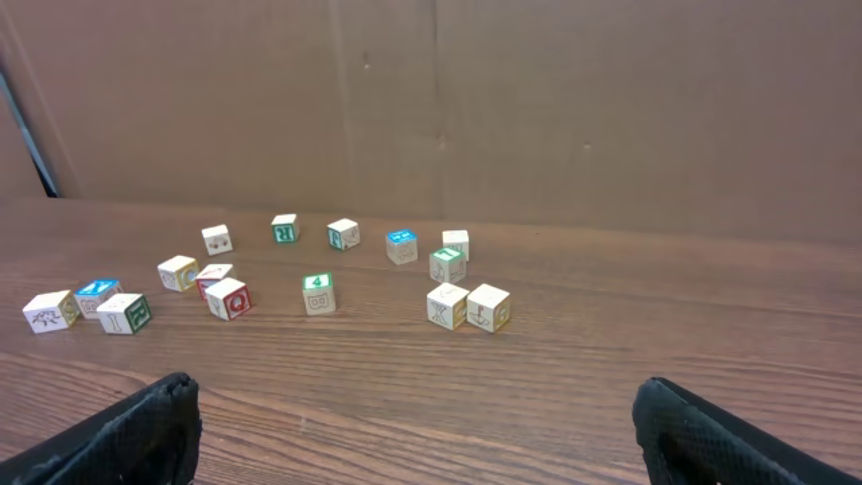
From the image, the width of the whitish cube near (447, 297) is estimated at 0.035 m.
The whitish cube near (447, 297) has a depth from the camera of 0.407 m.
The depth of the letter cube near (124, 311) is 0.419 m.
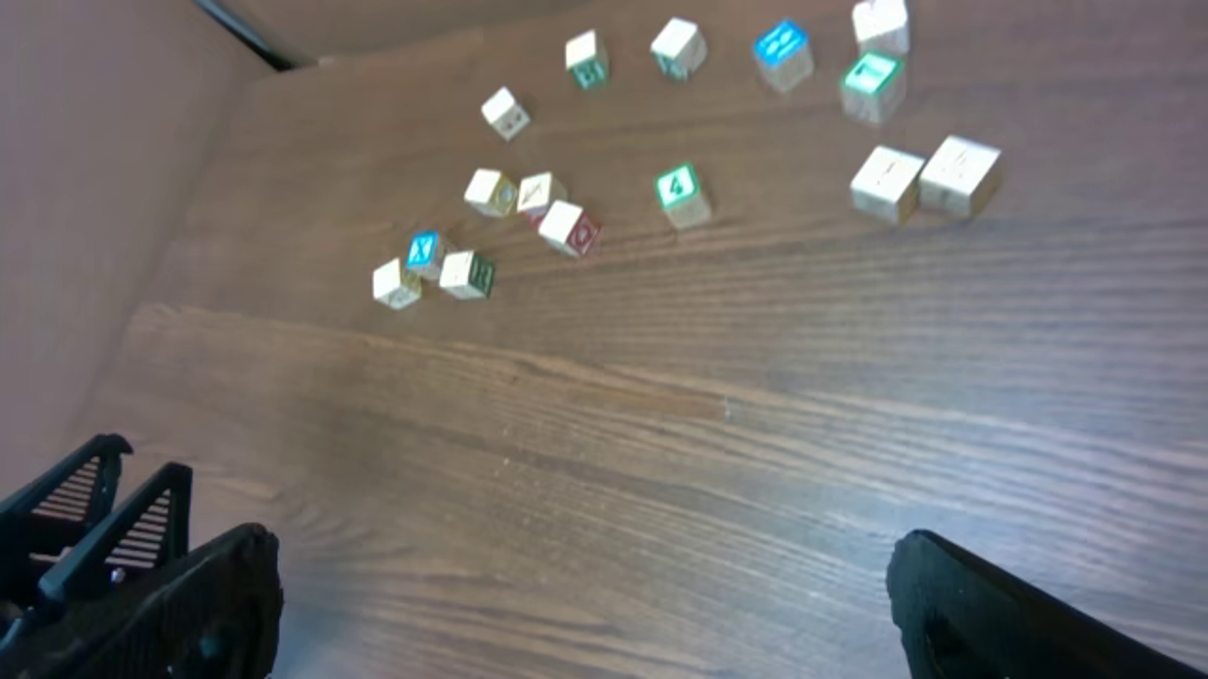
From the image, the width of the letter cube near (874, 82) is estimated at 0.042 m.
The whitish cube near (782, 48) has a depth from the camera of 0.430 m.
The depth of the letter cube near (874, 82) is 0.384 m.
